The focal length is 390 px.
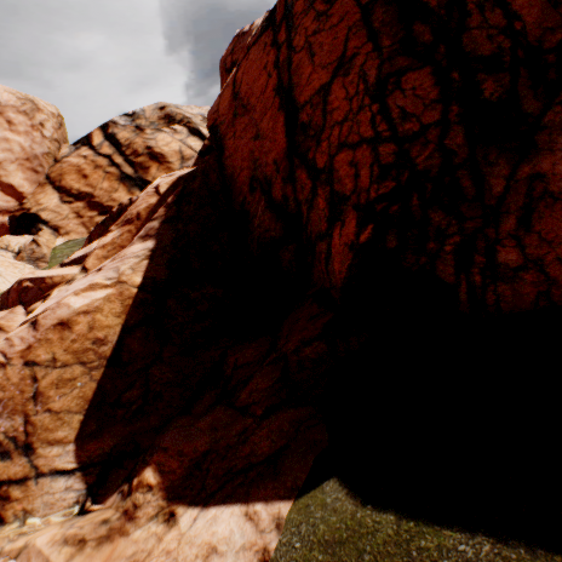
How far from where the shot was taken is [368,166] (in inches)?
380

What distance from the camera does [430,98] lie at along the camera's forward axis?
31.7 feet

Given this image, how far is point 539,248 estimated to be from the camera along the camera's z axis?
8.37 metres

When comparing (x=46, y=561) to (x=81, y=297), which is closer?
(x=46, y=561)

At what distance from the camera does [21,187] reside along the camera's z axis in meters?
33.5

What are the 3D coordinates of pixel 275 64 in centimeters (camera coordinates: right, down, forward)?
(-24, -733, 1298)

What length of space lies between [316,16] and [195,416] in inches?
471

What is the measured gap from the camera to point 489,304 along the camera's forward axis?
8.50 meters

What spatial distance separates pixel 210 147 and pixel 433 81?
12.9 m

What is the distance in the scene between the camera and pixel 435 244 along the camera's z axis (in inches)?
368

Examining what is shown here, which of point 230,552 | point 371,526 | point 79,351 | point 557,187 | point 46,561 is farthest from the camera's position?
point 79,351

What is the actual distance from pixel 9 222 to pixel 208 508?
35.8 meters

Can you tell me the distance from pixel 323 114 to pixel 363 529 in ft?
32.2

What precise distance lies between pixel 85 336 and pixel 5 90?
36681mm

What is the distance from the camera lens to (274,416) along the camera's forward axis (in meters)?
8.43

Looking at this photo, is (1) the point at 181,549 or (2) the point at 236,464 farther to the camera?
(2) the point at 236,464

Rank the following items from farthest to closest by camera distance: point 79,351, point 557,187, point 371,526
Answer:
point 79,351, point 557,187, point 371,526

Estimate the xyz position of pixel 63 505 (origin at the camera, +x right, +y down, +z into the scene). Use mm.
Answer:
(-5157, 5299, 8783)

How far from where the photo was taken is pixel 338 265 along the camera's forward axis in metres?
10.2

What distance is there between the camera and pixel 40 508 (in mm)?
8747

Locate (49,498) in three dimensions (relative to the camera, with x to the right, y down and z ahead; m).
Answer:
(-5.60, 5.22, 8.90)

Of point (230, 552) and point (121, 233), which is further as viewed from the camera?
point (121, 233)

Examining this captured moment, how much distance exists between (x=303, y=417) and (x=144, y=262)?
7.64 m
